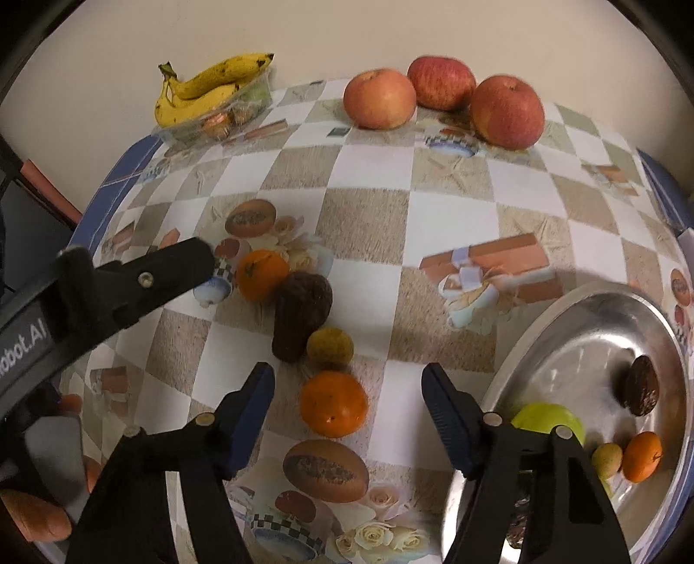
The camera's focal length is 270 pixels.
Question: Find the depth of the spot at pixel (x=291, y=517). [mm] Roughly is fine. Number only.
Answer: 122

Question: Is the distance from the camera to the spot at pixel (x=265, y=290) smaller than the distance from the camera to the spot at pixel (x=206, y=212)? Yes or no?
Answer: yes

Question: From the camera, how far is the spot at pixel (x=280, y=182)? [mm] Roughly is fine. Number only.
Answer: 217

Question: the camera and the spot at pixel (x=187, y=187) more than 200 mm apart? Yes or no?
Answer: yes

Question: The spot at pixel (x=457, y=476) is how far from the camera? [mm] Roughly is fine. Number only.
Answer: 93

